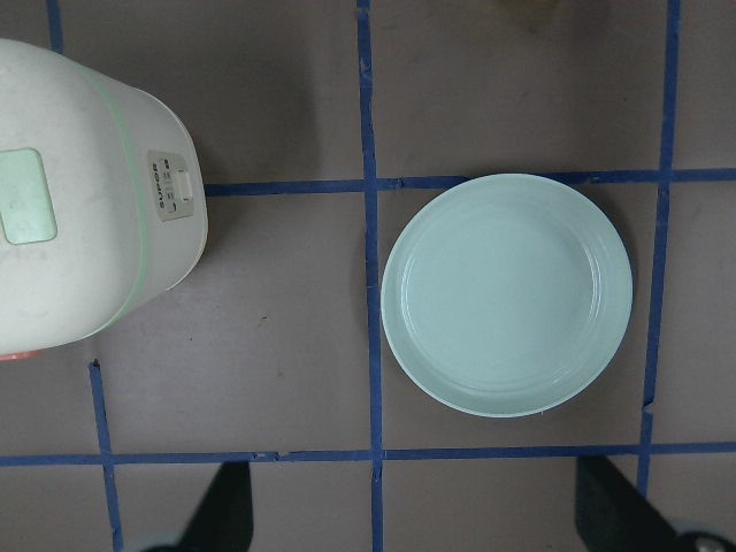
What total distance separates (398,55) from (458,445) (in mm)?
339

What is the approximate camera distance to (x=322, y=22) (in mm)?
417

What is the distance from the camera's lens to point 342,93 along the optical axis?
16.80 inches

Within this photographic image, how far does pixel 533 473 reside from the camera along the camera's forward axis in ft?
1.589

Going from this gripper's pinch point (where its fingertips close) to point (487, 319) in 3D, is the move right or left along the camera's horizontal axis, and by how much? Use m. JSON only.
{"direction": "right", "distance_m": 0.084}

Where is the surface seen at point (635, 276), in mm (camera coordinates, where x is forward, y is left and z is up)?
(450, -220, -4)

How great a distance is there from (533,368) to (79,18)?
0.469 meters

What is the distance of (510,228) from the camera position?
0.435 meters

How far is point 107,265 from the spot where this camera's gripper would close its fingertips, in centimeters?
19.8

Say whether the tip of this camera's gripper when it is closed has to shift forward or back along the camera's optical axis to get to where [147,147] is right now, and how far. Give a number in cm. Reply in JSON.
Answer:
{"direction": "forward", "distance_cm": 15.1}

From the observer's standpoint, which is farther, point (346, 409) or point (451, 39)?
point (346, 409)

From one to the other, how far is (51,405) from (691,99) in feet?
1.993

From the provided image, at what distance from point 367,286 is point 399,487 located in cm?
19.0

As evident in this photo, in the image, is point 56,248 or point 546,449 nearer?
point 56,248

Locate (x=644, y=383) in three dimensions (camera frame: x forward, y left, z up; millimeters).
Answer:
(467, -237, -98)

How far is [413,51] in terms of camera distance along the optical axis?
42.0 centimetres

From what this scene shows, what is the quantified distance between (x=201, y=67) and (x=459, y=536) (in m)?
0.471

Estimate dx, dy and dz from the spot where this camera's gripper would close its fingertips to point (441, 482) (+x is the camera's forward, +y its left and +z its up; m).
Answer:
(0.328, -0.050, -0.133)

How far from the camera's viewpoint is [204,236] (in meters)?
0.417

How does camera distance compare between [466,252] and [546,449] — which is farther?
[546,449]

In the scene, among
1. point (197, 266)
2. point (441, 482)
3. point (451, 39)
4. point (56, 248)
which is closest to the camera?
point (56, 248)

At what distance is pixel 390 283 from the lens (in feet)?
1.423

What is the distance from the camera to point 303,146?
1.427ft

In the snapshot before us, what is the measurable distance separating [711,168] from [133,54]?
476 millimetres

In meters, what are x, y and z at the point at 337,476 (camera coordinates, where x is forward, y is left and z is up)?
(0.488, 0.034, -0.188)

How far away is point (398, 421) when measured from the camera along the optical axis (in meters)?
0.477

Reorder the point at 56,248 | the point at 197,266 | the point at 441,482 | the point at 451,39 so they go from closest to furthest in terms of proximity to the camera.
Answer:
the point at 56,248, the point at 451,39, the point at 197,266, the point at 441,482
